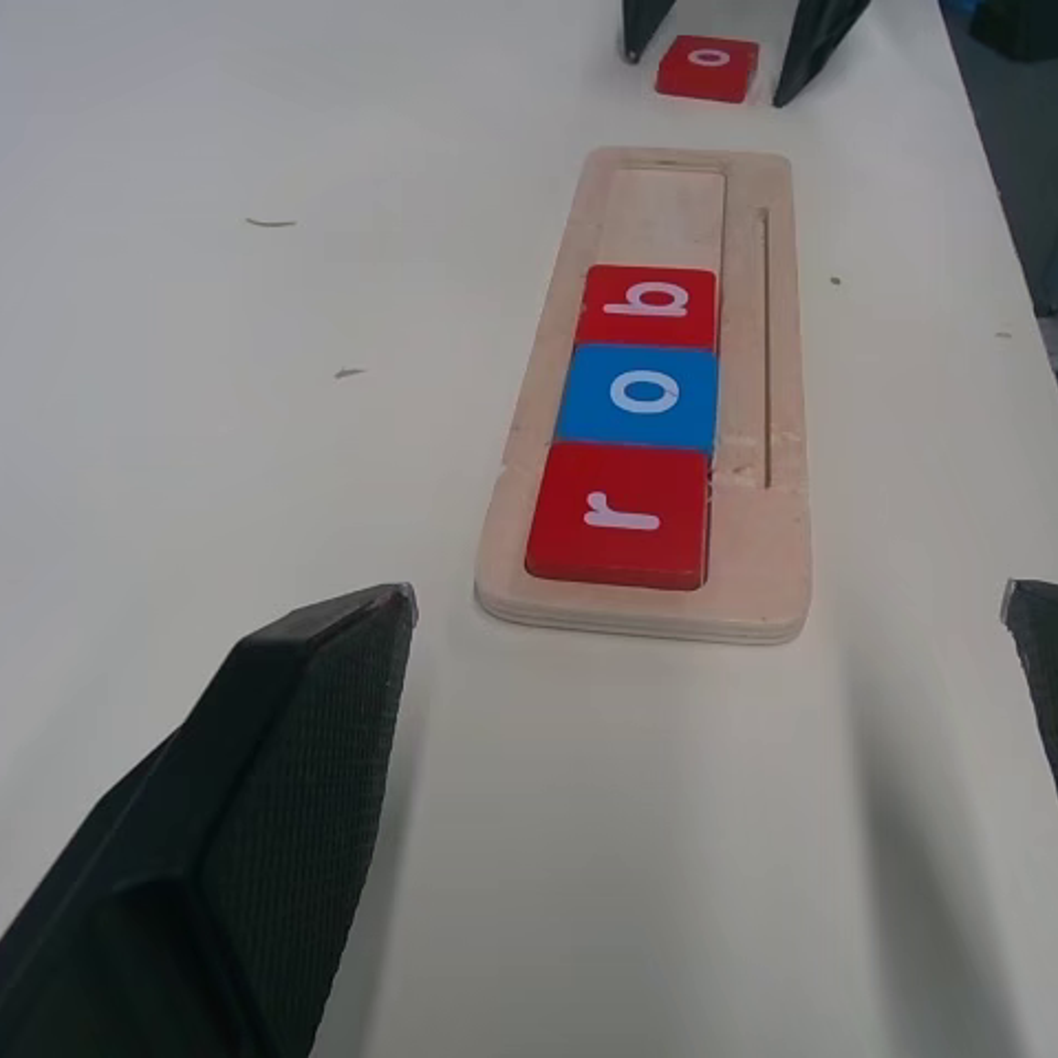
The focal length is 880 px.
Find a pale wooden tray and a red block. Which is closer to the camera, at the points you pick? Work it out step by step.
Pale wooden tray: at (649, 208), depth ≈ 24.6 cm
Red block: at (624, 512), depth ≈ 16.5 cm
Compare the depths: 16.5 < 24.6
Answer: red block
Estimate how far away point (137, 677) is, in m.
0.149
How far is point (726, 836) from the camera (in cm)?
13.8
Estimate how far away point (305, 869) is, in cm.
7.2
